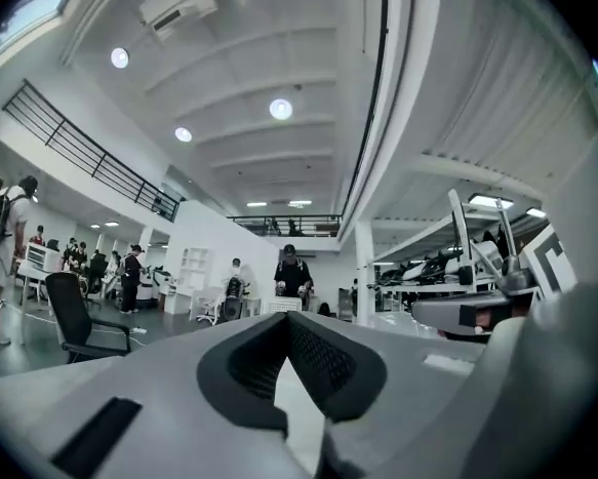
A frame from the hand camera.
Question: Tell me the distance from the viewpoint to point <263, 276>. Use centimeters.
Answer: 389.0

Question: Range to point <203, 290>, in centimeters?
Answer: 352.5

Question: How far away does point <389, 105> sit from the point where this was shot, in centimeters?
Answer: 107.7

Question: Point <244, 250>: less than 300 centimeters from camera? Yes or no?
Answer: no

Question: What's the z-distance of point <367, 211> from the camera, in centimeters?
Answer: 273.3

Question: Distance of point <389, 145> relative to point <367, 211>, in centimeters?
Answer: 145.3

